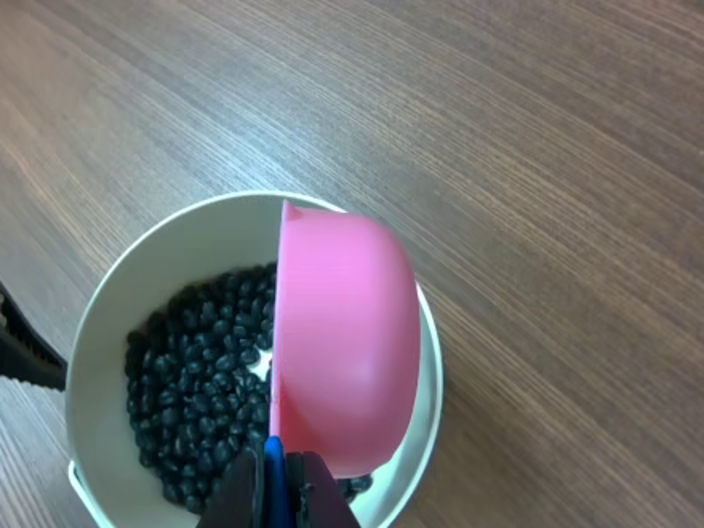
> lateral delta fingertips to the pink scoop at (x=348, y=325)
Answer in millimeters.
16mm right.
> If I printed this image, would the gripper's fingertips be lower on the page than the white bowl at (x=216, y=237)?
Yes.
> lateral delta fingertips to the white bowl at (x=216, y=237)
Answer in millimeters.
34mm left.
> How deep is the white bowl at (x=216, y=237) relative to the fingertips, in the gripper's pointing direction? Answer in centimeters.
About 17.6cm.
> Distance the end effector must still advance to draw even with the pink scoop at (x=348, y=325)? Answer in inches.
About 1.4in.
